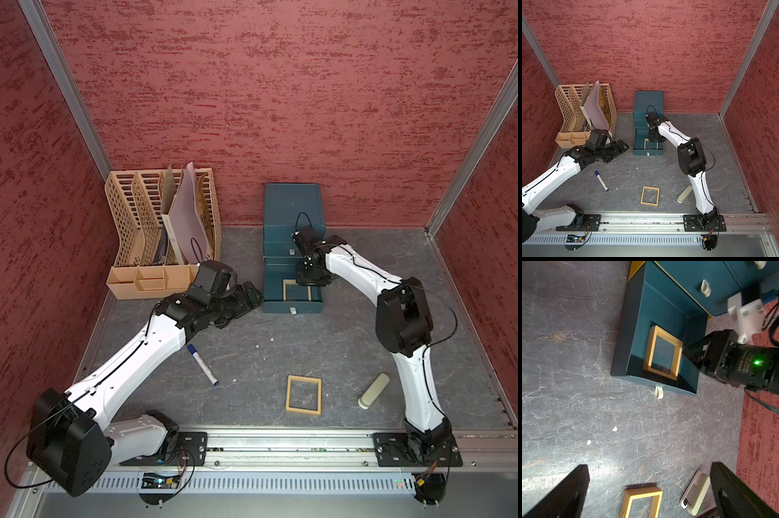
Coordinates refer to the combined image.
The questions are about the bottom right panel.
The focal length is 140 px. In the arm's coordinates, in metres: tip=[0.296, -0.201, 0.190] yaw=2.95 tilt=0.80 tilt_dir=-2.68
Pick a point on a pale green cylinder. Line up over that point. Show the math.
Pale green cylinder: at (695, 497)
Going straight down, the gripper lands at: (580, 420)
Offset right in the picture ≈ 0.271 m
Offset up in the picture ≈ -0.227 m
Picture right, in the arm's axes = (cos(yaw), sin(yaw)) = (cos(2.95), sin(2.95)) = (-0.982, 0.190)
Picture up, in the arm's axes = (-sin(yaw), cos(yaw)) = (-0.190, -0.982)
Move = offset right × picture right + offset up × picture up = 0.271 × (-0.982, 0.190) + (-0.227) × (-0.190, -0.982) = (-0.223, 0.274) m
New position = tip + move = (0.296, -0.201) + (-0.223, 0.274) = (0.073, 0.073) m
Distance to move = √((-0.223)² + 0.274²) = 0.353 m
Lined up already (within 0.02 m)? 0.353 ≥ 0.02, so no
